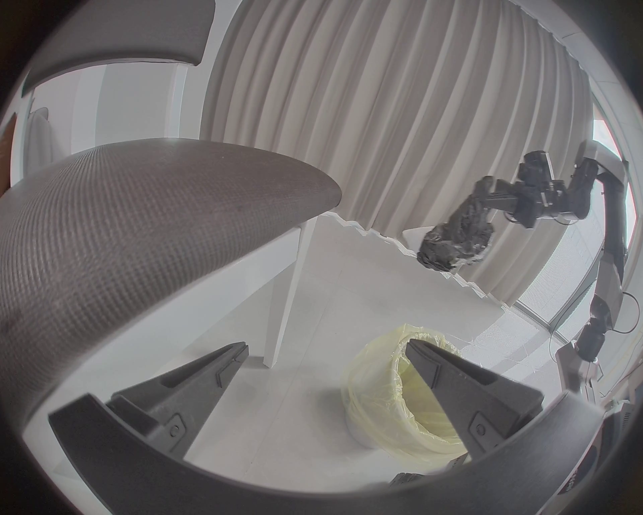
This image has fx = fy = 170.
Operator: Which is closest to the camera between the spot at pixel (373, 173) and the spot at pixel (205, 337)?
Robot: the spot at pixel (205, 337)
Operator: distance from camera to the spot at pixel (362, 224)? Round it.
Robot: 125 cm or so.
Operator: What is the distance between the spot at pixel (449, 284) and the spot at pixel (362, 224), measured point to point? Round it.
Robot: I'd say 73 cm.
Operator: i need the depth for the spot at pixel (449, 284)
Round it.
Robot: Roughly 96 cm.
